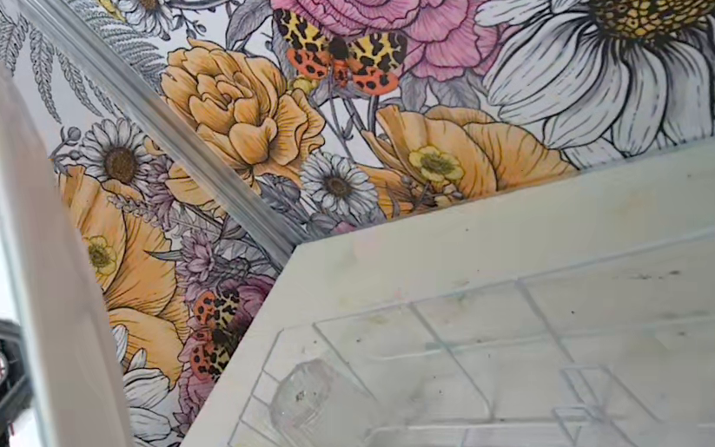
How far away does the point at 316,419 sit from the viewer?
0.460m

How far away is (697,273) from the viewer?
48.2 centimetres

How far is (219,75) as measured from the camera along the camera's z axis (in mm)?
807

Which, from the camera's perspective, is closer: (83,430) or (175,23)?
(83,430)

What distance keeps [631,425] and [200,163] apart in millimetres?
705

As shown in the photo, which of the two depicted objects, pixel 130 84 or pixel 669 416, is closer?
pixel 669 416

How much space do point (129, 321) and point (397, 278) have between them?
0.416m

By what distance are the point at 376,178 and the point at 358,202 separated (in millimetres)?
74

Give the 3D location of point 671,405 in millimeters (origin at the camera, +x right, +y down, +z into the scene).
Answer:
(187, 110, 422)

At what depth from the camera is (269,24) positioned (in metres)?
0.698

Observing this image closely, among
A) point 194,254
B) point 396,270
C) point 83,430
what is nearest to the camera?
point 83,430

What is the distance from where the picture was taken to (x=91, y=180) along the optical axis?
836 millimetres

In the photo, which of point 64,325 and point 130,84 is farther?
point 130,84

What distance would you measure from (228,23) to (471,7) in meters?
0.292

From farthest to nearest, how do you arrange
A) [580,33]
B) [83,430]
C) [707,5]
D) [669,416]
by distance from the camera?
[580,33], [707,5], [669,416], [83,430]

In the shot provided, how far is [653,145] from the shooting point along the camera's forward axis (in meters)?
0.624

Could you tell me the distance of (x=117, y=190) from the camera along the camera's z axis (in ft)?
2.822

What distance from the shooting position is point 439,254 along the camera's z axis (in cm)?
69.7

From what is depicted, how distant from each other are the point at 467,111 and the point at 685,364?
1.059 feet

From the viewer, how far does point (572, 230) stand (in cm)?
59.0

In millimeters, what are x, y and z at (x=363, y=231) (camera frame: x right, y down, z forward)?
(-1, 14, 855)

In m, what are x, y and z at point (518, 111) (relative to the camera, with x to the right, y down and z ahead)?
(0.145, -0.098, 0.652)

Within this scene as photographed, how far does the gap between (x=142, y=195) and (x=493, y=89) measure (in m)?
0.528
